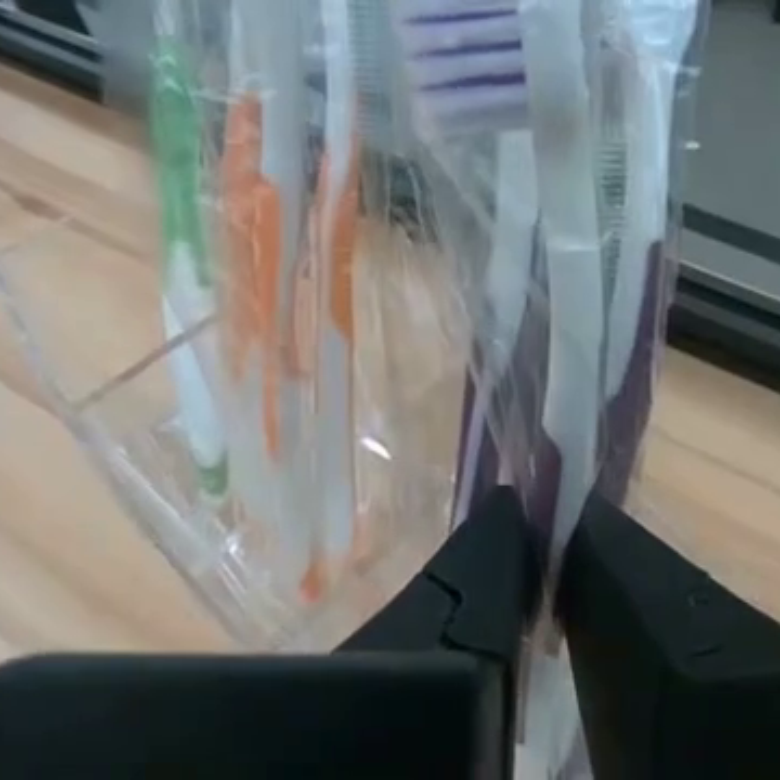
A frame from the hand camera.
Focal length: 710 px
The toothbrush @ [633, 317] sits 3.6 centimeters from the gripper's fingertips.
